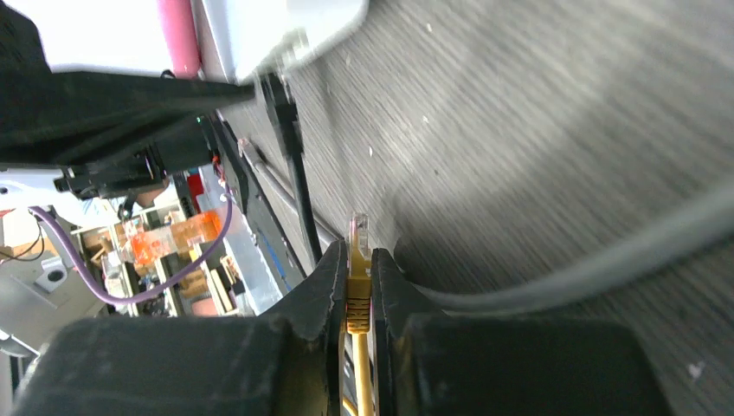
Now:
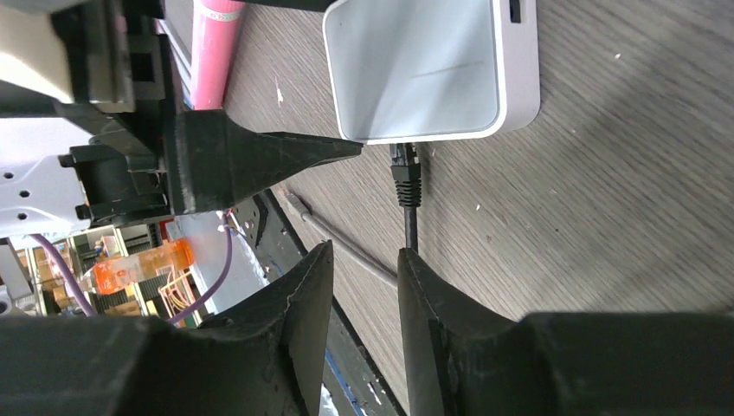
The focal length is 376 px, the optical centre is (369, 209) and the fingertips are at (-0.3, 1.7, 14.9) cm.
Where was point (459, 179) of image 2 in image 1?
[351, 118]
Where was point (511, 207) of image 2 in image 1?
[395, 147]
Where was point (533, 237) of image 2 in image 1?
[419, 184]
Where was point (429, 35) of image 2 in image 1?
out of view
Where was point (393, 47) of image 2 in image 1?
out of view
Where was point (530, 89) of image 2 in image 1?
out of view
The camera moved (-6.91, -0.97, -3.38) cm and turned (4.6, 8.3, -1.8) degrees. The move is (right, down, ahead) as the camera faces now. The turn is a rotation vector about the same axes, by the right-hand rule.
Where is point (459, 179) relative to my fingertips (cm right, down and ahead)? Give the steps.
In image 1: (351, 118)
Lens distortion: small
Corrected for the turn = (351, 118) rotated by (-4.6, -8.3, 1.8) degrees = (299, 147)
Shift in x = 299 - 459 = -160 px
Pixels from centre = 299 - 369 = -70 px
Depth = (focal length × move right - pixels from centre × move ahead) / shift = (376 × (-6.91) - (-70) × (-3.38)) / (-160) = (-2598.16 - 236.6) / (-160) = -2834.76 / (-160) = 17.7 cm
Right of the camera = (x - centre x) × depth / focal length = (459 - 369) × 17.7 / 376 = 4.2 cm
Down from the camera = (y - centre y) × depth / focal length = (179 - 209) × 17.7 / 376 = -1.4 cm
Offset = (right, down, depth) - fingertips = (4.2, -1.4, 17.7) - (-0.3, 1.7, 14.9) = (4.5, -3.1, 2.8) cm
Between the fingers? no
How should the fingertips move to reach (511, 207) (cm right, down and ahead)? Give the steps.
In image 1: (395, 147)
Lens distortion: small
Corrected for the turn = (395, 147) rotated by (-4.6, -8.3, 1.8) degrees = (342, 178)
Shift in x = 342 - 511 = -169 px
Pixels from centre = 342 - 369 = -27 px
Depth = (focal length × move right - pixels from centre × move ahead) / shift = (376 × (-6.91) - (-27) × (-3.38)) / (-169) = (-2598.16 - 91.26) / (-169) = -2689.42 / (-169) = 15.9 cm
Right of the camera = (x - centre x) × depth / focal length = (511 - 369) × 15.9 / 376 = 6.0 cm
Down from the camera = (y - centre y) × depth / focal length = (207 - 209) × 15.9 / 376 = -0.1 cm
Offset = (right, down, depth) - fingertips = (6.0, -0.1, 15.9) - (-0.3, 1.7, 14.9) = (6.3, -1.8, 1.0) cm
Between the fingers? no
